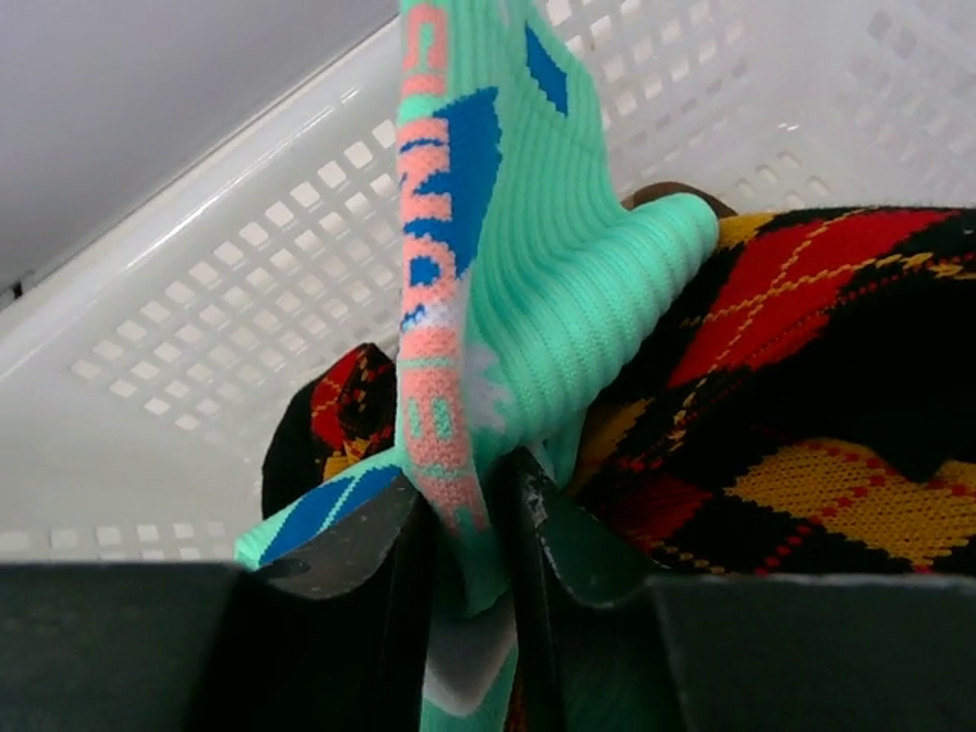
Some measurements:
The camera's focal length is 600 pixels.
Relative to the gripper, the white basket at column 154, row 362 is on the left.
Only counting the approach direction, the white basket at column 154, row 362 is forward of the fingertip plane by 0.056 m.
